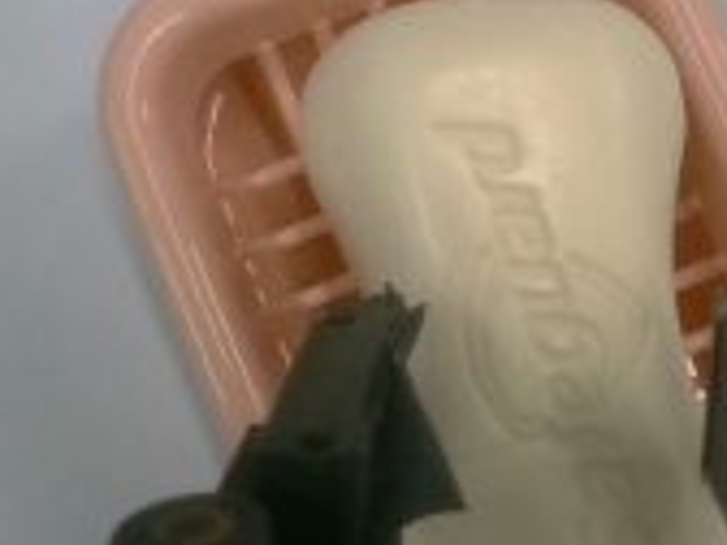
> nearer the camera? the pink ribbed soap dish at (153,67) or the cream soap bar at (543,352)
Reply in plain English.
The cream soap bar is nearer the lens.
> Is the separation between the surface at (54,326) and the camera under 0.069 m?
no
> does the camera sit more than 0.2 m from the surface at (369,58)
no
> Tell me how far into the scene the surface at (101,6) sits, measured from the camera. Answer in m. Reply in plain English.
0.163 m or so.
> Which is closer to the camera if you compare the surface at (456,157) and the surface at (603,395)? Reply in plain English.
The surface at (603,395) is in front.
